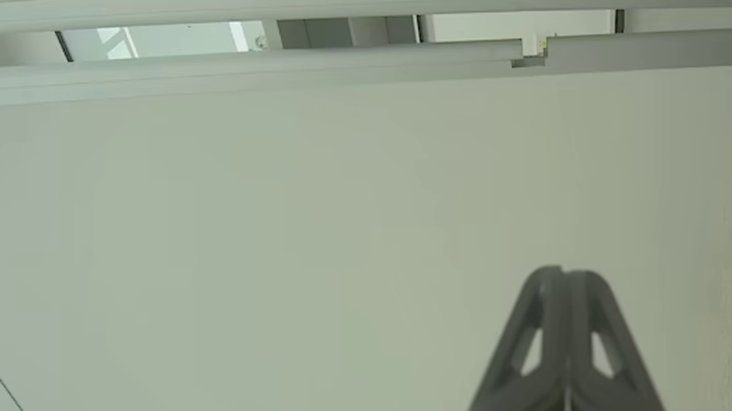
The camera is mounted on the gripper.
<question>What depth does the camera see pixel <102, 145> at? Use a full sentence.</question>
<answer>The depth of pixel <102, 145> is 829 mm.</answer>
<question>Pixel <47, 402> and pixel <123, 183>: which is further from the camera? Use a full sentence.</question>
<answer>Checking pixel <47, 402> against pixel <123, 183>, the farther from the camera turns out to be pixel <47, 402>.</answer>
<question>How much distance lies between pixel <47, 402> and pixel <68, 200>, point to point? Use a full sentence.</question>
<answer>The distance of pixel <47, 402> from pixel <68, 200> is about 364 mm.</answer>
<question>Camera distance of pixel <295, 153>? Use a full sentence.</question>
<answer>The distance between the camera and pixel <295, 153> comes out to 803 mm.</answer>
<question>distance camera pixel <410, 206>
Use a full sentence.</question>
<answer>Pixel <410, 206> is at a depth of 819 mm.</answer>
